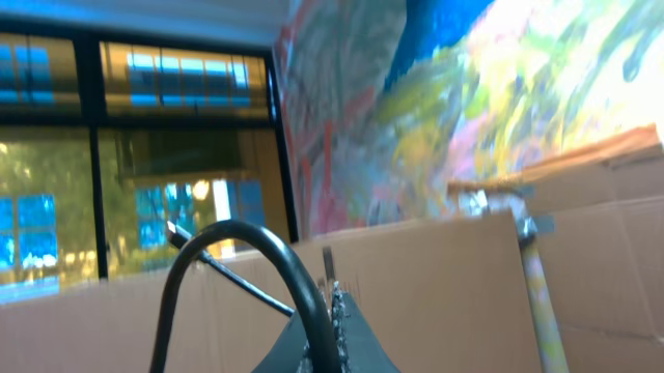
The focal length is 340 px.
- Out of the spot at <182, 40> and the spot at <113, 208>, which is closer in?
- the spot at <113, 208>
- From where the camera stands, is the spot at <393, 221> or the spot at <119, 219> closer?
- the spot at <393, 221>
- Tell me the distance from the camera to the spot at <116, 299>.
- 0.51 metres
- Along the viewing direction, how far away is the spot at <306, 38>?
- 2.22 metres
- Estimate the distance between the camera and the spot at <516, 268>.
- 0.93 metres
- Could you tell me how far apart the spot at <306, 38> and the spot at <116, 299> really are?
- 2.07 metres
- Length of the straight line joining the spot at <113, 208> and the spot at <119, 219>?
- 0.07 metres
